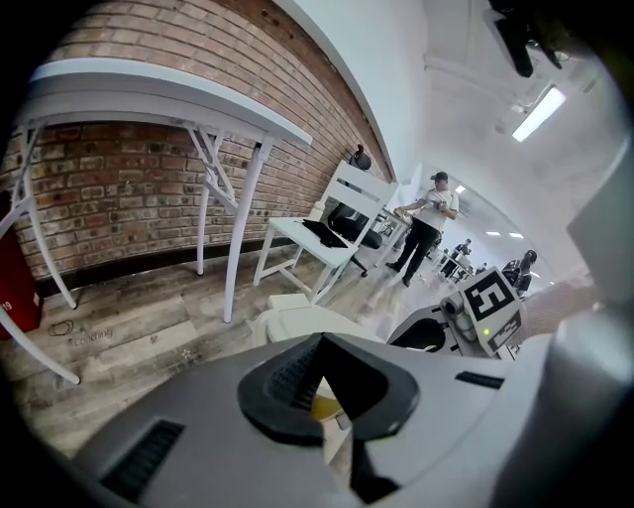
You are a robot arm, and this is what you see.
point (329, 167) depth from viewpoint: 47.9 inches.
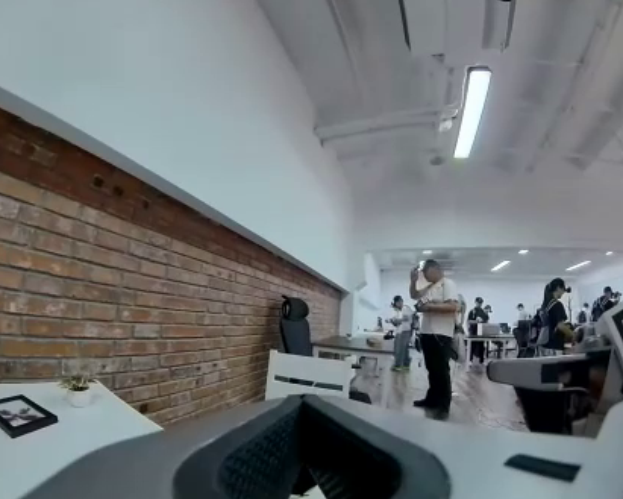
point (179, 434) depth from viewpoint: 2.3 inches.
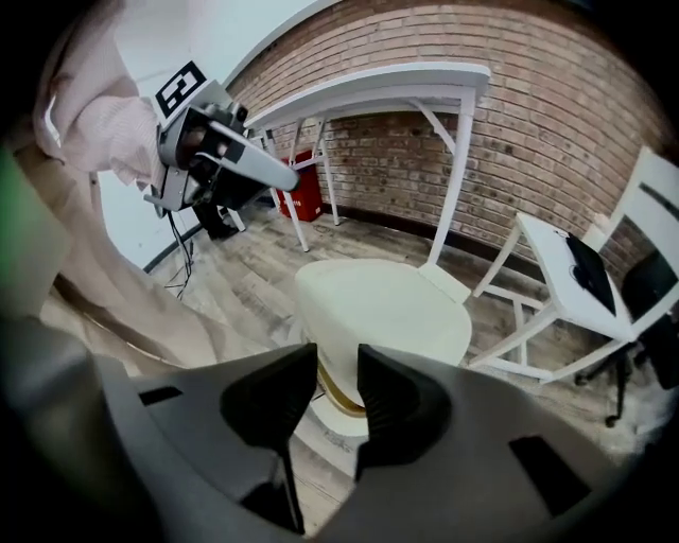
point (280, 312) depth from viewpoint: 28.9 inches.
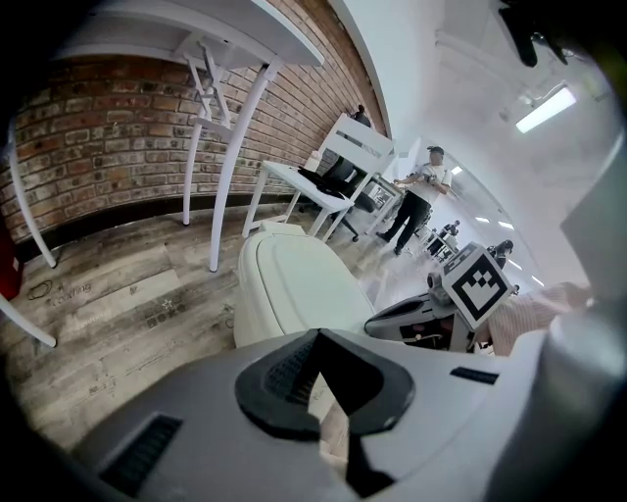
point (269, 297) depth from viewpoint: 7.2 inches.
